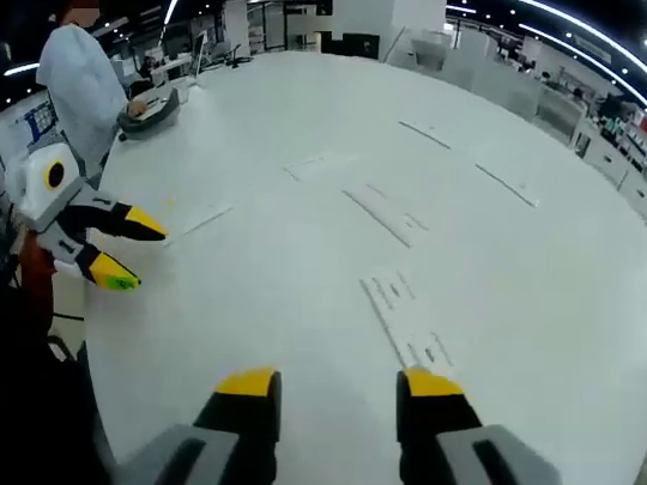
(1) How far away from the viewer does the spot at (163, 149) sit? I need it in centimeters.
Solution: 40.9
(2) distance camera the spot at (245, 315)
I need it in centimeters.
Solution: 19.2
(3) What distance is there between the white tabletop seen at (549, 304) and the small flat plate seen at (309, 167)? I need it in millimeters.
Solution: 336
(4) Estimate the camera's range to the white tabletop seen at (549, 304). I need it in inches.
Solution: 7.0
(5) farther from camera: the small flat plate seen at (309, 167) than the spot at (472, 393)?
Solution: yes
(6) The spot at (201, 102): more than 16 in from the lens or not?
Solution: yes
